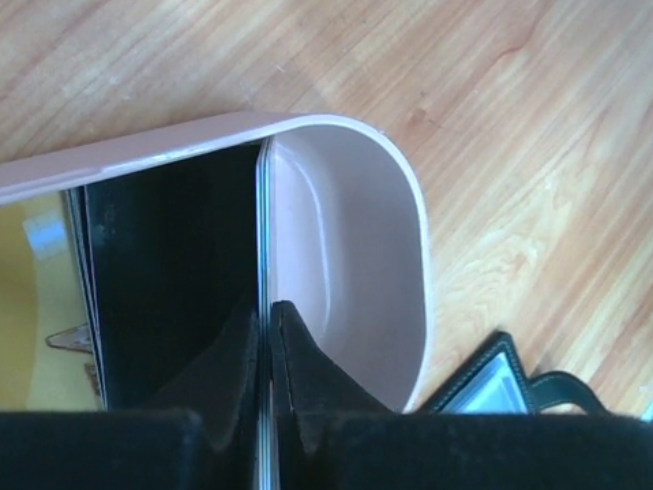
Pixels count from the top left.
Camera distance of the spot at pixel (x=113, y=314)? Measure in millimeters. 143 millimetres.
Tell me if the spot at pixel (x=59, y=396) is nearer to the camera than 340 millimetres. (Y/N) Y.
Which one is closer to the lens, the spot at pixel (x=633, y=56) or the spot at pixel (x=126, y=3), in this image? The spot at pixel (x=126, y=3).
Tell me the distance from the viewpoint to the spot at pixel (x=465, y=191). Measure in millimeters. 234 millimetres.
Tell me the distance from the viewpoint to the spot at pixel (x=547, y=96). Measure in millimeters. 250 millimetres.
please estimate depth for the spot at pixel (x=439, y=272)
Measure in millimeters. 236 millimetres.
Measure the spot at pixel (x=126, y=3) to the spot at pixel (x=465, y=191), straight line. Measure in millimeters. 144 millimetres.
